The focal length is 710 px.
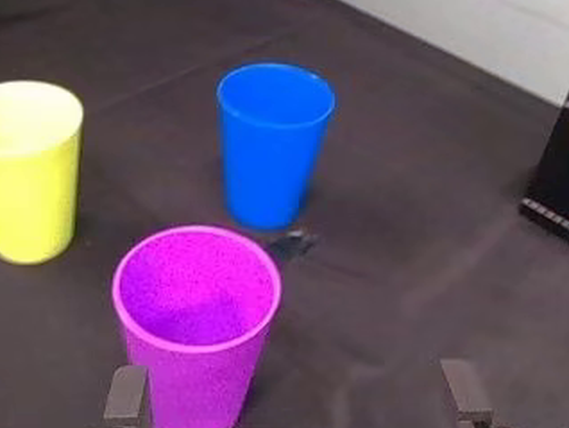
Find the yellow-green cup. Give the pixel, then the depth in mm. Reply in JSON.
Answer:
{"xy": [18, 171], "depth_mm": 323}

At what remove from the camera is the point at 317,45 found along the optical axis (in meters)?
0.60

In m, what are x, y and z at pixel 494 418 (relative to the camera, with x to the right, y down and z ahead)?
(0.099, 0.096, 0.345)

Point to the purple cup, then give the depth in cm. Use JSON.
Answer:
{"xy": [197, 332], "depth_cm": 33.0}

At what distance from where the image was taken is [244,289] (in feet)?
1.00

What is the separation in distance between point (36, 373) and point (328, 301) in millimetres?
153

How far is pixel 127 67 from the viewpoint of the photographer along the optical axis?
543mm

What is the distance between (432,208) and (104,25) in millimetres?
323

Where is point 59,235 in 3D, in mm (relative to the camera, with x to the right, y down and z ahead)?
(-121, 11, 375)

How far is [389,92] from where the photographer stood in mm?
560

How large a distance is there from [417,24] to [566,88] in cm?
21.8

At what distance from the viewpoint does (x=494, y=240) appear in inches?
17.40

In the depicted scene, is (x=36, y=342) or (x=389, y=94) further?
(x=389, y=94)

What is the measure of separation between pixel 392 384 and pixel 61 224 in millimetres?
188

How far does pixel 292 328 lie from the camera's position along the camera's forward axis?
36.9 cm

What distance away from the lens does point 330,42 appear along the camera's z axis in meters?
0.61

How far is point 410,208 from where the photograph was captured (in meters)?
0.45

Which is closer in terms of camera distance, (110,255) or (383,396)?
(383,396)

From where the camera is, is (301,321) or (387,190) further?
(387,190)
